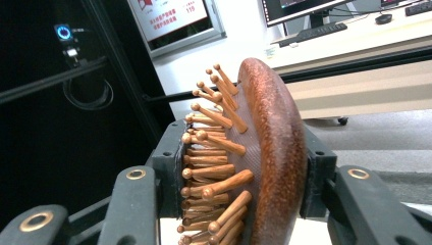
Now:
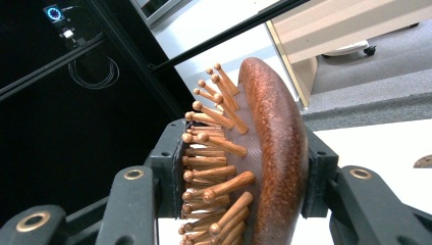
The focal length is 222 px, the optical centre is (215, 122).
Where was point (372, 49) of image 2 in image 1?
[345, 120]
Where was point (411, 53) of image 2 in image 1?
[375, 131]
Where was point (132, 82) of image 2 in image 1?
[124, 108]
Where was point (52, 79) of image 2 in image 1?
[44, 93]
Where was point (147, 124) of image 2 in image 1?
[128, 151]
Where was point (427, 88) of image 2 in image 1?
[385, 167]
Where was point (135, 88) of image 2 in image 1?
[124, 114]
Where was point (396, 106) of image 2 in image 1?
hidden
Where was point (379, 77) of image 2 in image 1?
[349, 147]
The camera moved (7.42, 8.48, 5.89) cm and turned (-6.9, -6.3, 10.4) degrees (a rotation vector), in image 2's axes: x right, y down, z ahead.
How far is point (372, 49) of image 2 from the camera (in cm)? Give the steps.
In image 1: (345, 120)
Lens distortion: small
Without the rotation = (345, 120) rotated by (6.9, 6.3, -10.4) degrees = (377, 64)
Shift in y = 64 − 49 = 15 px
Pixels from centre = 64 − 122 = -58 px
Depth = (focal length × move down − pixels from centre × move ahead) ÷ shift = (222 × 8.48 − (-58) × 5.89) ÷ 15 = (1882.56 − (-341.62)) ÷ 15 = 2224.18 ÷ 15 = 148.3 cm
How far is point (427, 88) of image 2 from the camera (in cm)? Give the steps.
In image 1: (385, 167)
Lens distortion: small
Without the rotation = (385, 167) rotated by (6.9, 6.3, -10.4) degrees = (429, 107)
Shift in y = 107 − 88 = 19 px
Pixels from centre = 107 − 122 = -15 px
Depth = (focal length × move down − pixels from centre × move ahead) ÷ shift = (222 × 8.48 − (-15) × 5.89) ÷ 19 = (1882.56 − (-88.35)) ÷ 19 = 1970.91 ÷ 19 = 103.7 cm
